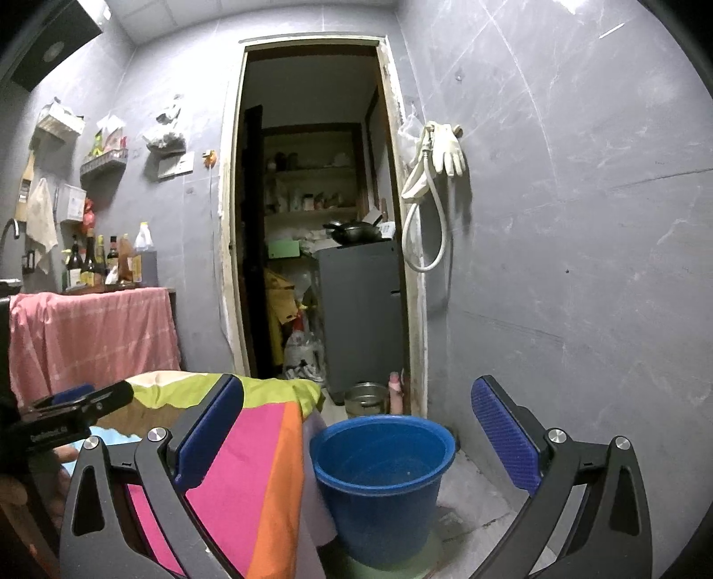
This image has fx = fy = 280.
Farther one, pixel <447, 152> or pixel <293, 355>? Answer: pixel <293, 355>
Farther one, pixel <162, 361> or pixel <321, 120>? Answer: pixel <321, 120>
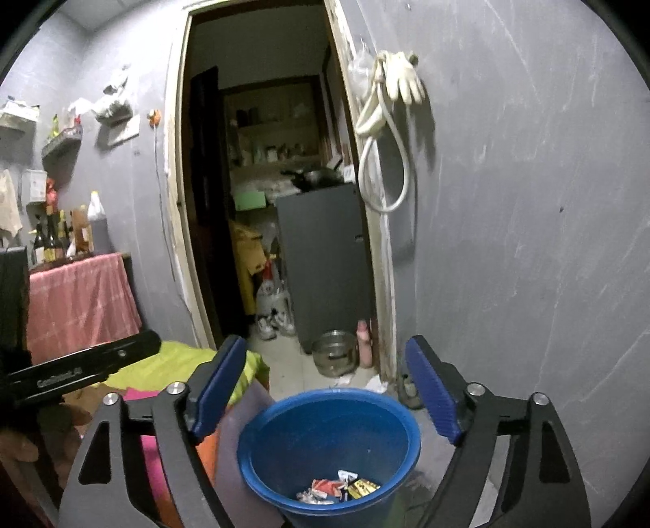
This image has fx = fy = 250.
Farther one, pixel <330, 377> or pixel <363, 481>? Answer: pixel <330, 377>
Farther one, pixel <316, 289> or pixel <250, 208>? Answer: pixel <250, 208>
